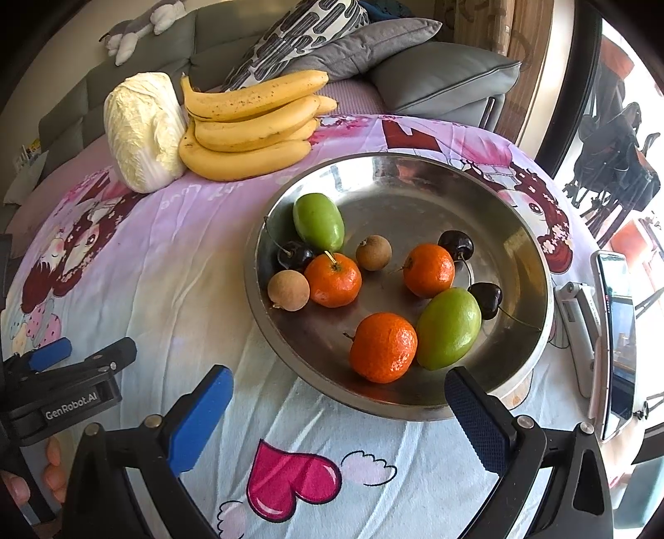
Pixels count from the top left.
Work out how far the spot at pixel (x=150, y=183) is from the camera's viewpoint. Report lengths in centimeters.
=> Close to 24.5 cm.
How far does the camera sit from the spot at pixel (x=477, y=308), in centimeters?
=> Depth: 13.9 cm.
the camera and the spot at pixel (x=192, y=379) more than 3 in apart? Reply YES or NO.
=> YES
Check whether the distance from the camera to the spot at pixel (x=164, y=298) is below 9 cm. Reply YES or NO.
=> NO
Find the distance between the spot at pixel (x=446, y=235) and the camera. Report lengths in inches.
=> Roughly 7.4 in from the viewpoint.
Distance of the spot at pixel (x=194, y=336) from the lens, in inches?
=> The depth is 6.4 in.
